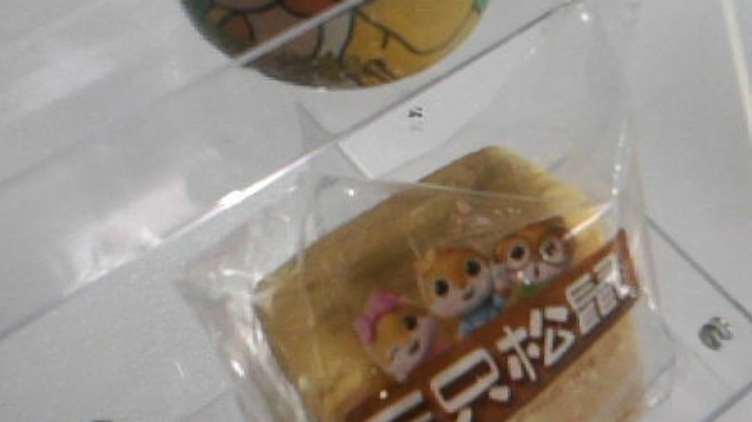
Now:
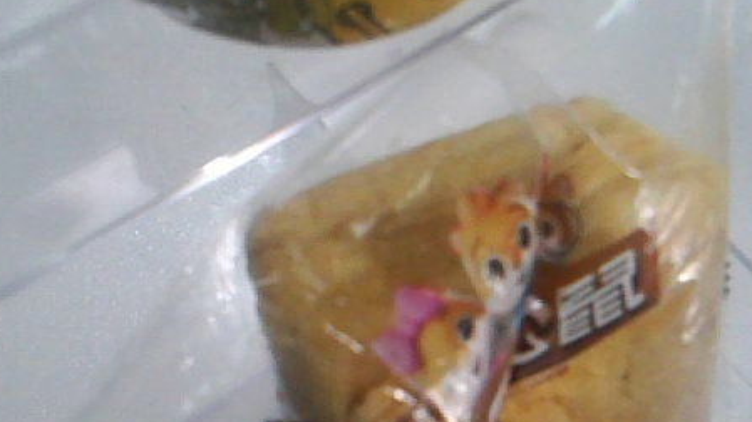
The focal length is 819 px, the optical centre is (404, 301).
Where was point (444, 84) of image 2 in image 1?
[451, 117]
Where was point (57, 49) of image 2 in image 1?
[118, 93]
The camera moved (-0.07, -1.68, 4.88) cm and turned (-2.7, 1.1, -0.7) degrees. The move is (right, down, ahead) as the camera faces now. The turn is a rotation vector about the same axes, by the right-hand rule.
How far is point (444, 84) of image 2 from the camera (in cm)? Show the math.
Same point in image 1: (451, 117)
Lens distortion: small
Without the rotation = (451, 117) rotated by (2.7, -1.1, 0.7) degrees = (438, 77)
Parallax in y = 77 - 84 = -7 px, too small to triangulate
Depth ≈ 34.4 cm
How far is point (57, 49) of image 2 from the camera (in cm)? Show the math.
Same point in image 1: (118, 93)
Lens distortion: small
Without the rotation = (118, 93) rotated by (2.7, -1.1, 0.7) degrees = (99, 46)
Parallax in x = 99 - 57 = 42 px
Pixels from centre = 99 - 404 = -305 px
Depth = (focal length · move right - pixels from centre · move ahead) / parallax = (819 · (-0.07) - (-305) · 4.88) / 42 = (-57.33 - (-1488.4)) / 42 = 1431.07 / 42 = 34.1 cm
